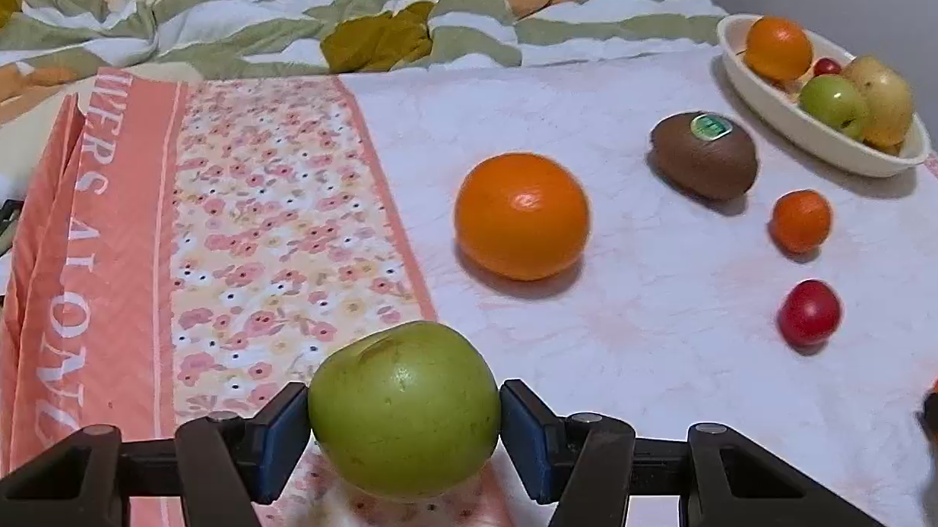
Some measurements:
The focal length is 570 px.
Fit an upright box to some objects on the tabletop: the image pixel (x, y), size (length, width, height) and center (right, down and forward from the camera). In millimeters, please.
orange fruit: [518, 216]; [54, 40, 41]; [21, -14, 235] mm

